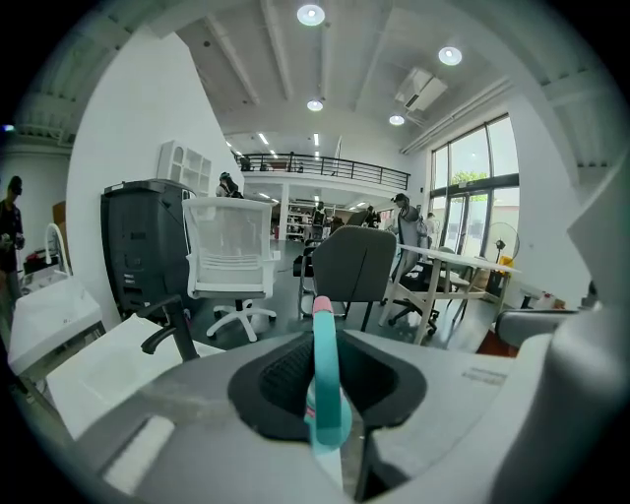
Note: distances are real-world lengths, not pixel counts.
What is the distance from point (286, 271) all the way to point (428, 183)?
5263 millimetres

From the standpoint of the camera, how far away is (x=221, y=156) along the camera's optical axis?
8.560 ft

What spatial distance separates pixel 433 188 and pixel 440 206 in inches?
28.21

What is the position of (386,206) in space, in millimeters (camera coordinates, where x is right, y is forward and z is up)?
(2863, 5596, 1988)

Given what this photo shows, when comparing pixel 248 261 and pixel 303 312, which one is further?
pixel 303 312

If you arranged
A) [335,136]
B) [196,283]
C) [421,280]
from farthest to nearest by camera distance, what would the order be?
[335,136], [421,280], [196,283]

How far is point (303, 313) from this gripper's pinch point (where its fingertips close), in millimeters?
1258

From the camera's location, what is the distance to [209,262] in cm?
71.1

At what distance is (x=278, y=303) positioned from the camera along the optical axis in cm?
139.8

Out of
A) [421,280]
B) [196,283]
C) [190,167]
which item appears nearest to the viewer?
[196,283]

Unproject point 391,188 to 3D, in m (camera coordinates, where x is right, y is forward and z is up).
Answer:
(2.714, 4.796, 2.405)

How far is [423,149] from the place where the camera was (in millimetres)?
3846

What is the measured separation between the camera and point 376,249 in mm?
645

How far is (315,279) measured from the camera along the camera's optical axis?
0.736m

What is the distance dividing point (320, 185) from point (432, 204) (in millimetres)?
3931

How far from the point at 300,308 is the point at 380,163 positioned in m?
5.756

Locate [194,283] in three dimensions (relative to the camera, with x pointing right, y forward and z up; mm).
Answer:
(-655, 660, -158)

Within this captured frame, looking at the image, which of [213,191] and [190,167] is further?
[213,191]

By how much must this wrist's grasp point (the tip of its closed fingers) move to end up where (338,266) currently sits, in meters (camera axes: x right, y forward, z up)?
(0.091, 0.557, 0.001)

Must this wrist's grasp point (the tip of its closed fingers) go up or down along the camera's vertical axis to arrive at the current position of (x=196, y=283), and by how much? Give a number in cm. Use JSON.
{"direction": "down", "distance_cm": 10.5}

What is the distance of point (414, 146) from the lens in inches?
153.38

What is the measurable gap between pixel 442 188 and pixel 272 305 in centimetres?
558.6

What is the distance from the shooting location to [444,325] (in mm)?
1171

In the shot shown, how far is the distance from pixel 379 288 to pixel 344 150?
5748 mm

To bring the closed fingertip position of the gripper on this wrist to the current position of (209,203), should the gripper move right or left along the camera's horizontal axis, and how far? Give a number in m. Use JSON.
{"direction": "left", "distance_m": 0.495}

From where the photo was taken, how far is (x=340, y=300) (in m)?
0.753

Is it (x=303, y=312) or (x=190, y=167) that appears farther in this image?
(x=190, y=167)
